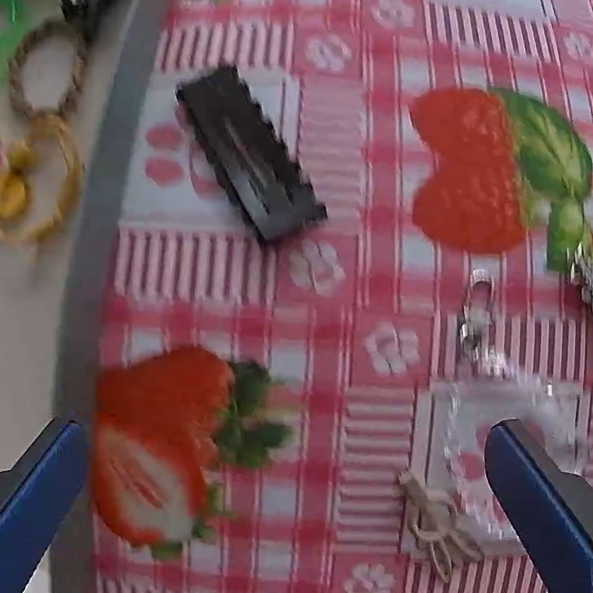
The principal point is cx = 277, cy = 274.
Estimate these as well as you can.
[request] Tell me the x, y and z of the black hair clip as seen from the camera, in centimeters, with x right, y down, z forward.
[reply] [-1.3, -5.1, 17.8]
